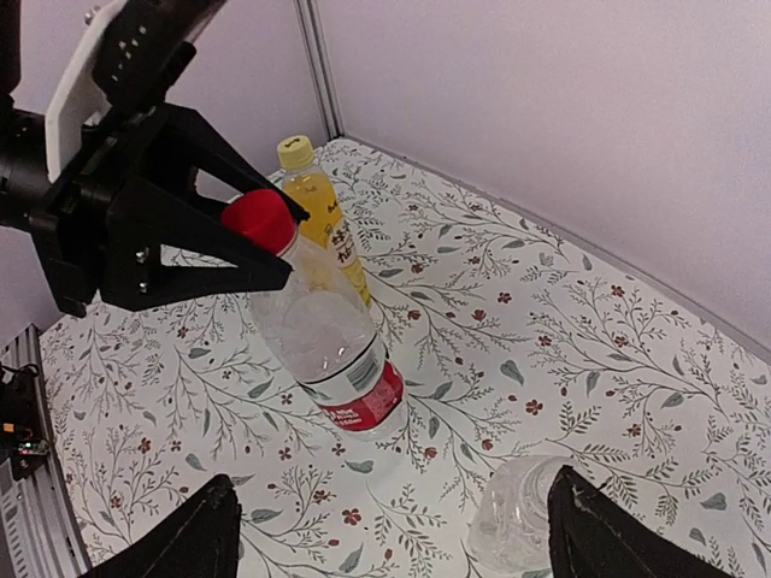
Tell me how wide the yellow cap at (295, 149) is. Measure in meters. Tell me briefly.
Somewhere near 0.029 meters.
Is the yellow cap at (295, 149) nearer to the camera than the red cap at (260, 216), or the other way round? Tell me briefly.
Looks like the red cap.
